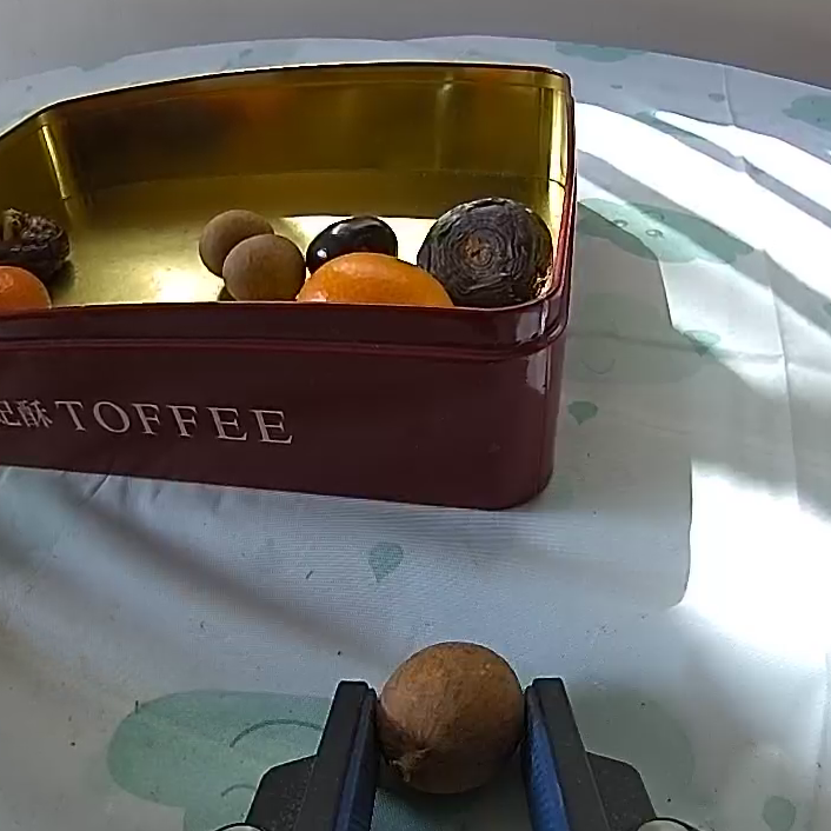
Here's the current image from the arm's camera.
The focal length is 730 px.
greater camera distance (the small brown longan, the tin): The tin.
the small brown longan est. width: 23 millimeters.
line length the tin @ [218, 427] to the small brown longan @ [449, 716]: 84 millimeters.
